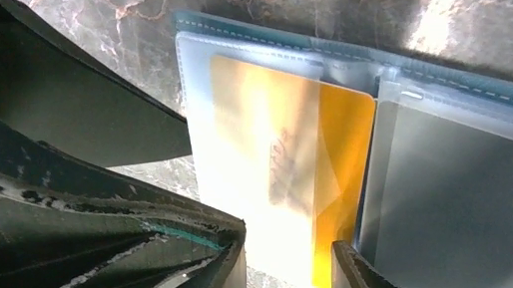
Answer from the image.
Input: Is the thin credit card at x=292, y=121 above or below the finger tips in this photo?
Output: above
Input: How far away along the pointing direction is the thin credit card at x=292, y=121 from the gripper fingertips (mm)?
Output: 20
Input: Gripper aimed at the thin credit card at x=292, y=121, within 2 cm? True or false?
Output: false
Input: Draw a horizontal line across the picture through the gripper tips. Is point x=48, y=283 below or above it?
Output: below
